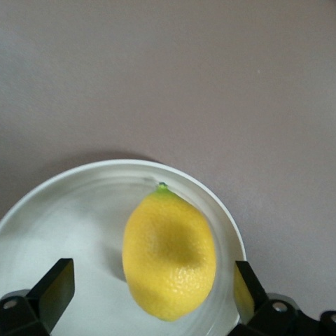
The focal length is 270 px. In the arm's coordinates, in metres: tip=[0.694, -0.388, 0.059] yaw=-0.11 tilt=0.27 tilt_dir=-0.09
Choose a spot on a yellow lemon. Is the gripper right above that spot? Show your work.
Yellow lemon: pixel (169, 255)
Where the gripper would land: (154, 273)
Gap right in the image ≈ 0.009 m
Gap up in the image ≈ 0.012 m
Image right, in the arm's axes = (cos(yaw), sin(yaw)) = (cos(-0.11), sin(-0.11)) = (0.994, -0.110)
Image up, in the arm's axes = (-sin(yaw), cos(yaw)) = (0.110, 0.994)
Move = gap right × image right + gap up × image up = 0.009 × (0.994, -0.110) + 0.012 × (0.110, 0.994) = (0.010, 0.011) m
New position = tip + move = (0.694, -0.388) + (0.010, 0.011) = (0.704, -0.377) m
Length of the move = √(0.010² + 0.011²) = 0.015 m
Lined up (within 0.02 m)? 0.015 < 0.02, so yes
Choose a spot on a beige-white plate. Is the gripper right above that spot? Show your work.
Beige-white plate: pixel (51, 211)
Where the gripper would land: (154, 273)
Gap right in the image ≈ -0.064 m
Gap up in the image ≈ 0.032 m
Image right, in the arm's axes = (cos(yaw), sin(yaw)) = (cos(-0.11), sin(-0.11)) = (0.994, -0.110)
Image up, in the arm's axes = (-sin(yaw), cos(yaw)) = (0.110, 0.994)
Move = gap right × image right + gap up × image up = -0.064 × (0.994, -0.110) + 0.032 × (0.110, 0.994) = (-0.060, 0.039) m
New position = tip + move = (0.694, -0.388) + (-0.060, 0.039) = (0.634, -0.349) m
Length of the move = √((-0.060)² + 0.039²) = 0.072 m
Lined up (within 0.02 m)? 0.072 ≥ 0.02, so no
